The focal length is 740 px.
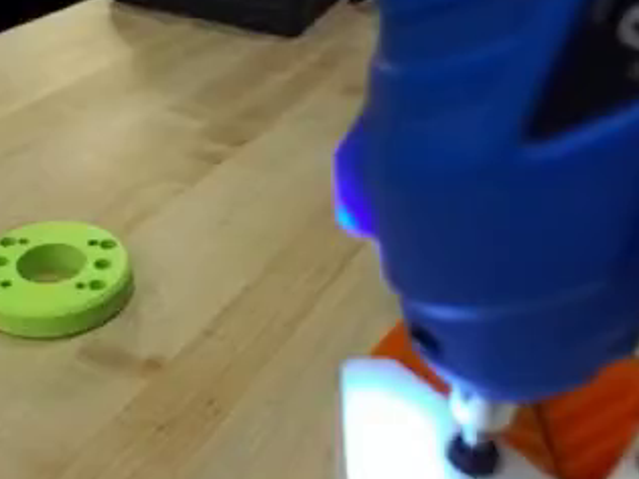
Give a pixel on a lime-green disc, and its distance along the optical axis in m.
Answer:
(51, 281), 0.436 m

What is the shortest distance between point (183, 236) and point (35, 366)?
14.0 centimetres

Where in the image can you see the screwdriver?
(556, 128)

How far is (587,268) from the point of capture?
115 mm

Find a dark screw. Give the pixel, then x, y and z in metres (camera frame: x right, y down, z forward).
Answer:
(471, 453), at (0.021, 0.030, 0.103)

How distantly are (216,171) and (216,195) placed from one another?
0.036 metres

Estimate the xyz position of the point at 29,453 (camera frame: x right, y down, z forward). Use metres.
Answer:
(-0.135, 0.100, 0.337)

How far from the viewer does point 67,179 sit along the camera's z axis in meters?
0.533

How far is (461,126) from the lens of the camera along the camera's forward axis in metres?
0.108

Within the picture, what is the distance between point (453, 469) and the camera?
102 mm

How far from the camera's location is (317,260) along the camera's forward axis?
480 millimetres

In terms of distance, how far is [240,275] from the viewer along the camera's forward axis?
0.459 metres

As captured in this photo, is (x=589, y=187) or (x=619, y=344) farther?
(x=619, y=344)

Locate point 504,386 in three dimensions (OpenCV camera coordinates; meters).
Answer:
(0.032, 0.026, 0.128)

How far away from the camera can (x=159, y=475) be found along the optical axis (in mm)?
334

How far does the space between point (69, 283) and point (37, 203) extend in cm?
12.2

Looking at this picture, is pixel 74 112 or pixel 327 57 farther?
pixel 327 57

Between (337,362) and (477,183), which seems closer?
(477,183)

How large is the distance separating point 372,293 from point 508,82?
358 mm

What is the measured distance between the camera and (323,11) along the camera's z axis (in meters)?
0.865
